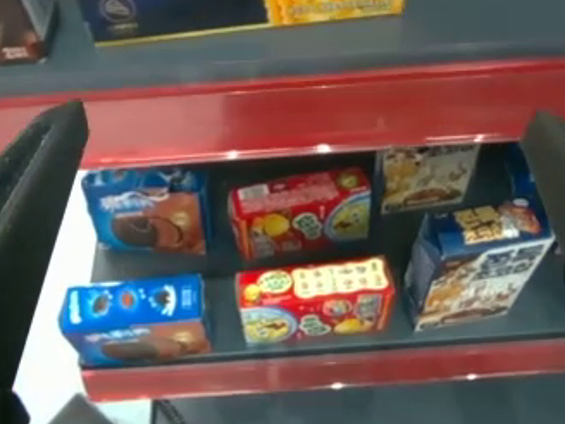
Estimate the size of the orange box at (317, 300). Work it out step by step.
Real size ≈ 14.0 cm
Endpoints: (240, 309), (394, 292)
Apparent size = √((394 − 240)² + (309 − 292)²) = 155 px
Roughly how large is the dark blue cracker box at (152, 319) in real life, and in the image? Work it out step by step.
Real size ≈ 12.8 cm
Endpoints: (60, 329), (202, 314)
Apparent size = √((202 − 60)² + (329 − 314)²) = 143 px
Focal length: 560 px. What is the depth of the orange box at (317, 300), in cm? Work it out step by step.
Depth = focal length × real size ÷ apparent size = 560 × 14.0 ÷ 155 = 50.6 cm
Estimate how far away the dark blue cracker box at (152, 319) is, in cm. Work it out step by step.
Depth = focal length × real size ÷ apparent size = 560 × 12.8 ÷ 143 = 50.1 cm
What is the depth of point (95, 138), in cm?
26.5
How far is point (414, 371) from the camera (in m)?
0.562
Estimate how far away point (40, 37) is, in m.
0.261
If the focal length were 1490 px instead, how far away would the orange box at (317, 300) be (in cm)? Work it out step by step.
Depth = focal length × real size ÷ apparent size = 1490 × 14.0 ÷ 155 = 134.6 cm
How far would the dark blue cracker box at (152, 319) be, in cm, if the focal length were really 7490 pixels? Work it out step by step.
Depth = focal length × real size ÷ apparent size = 7490 × 12.8 ÷ 143 = 670.4 cm
